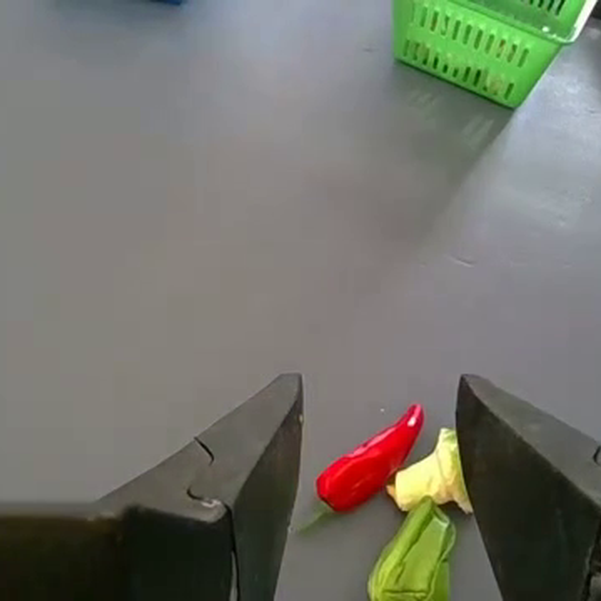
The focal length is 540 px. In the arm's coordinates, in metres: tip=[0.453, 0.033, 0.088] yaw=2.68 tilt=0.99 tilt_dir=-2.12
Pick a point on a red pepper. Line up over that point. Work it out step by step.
Red pepper: at (369, 463)
Going straight down, the gripper lands at: (327, 525)
Gap right in the picture: about 0.013 m
Gap up in the picture: about 0.017 m
Picture right, in the arm's axes = (cos(yaw), sin(yaw)) = (cos(2.68), sin(2.68)) = (-0.895, 0.445)
Picture up, in the arm's axes = (-sin(yaw), cos(yaw)) = (-0.445, -0.895)
Move = gap right * picture right + gap up * picture up = 0.013 * (-0.895, 0.445) + 0.017 * (-0.445, -0.895) = (-0.019, -0.009) m
New position = tip + move = (0.453, 0.033) + (-0.019, -0.009) = (0.434, 0.024) m
Distance to move = sqrt((-0.019)^2 + (-0.009)^2) = 0.021 m
Already lined up (within 0.02 m)? 0.021 >= 0.02, so no
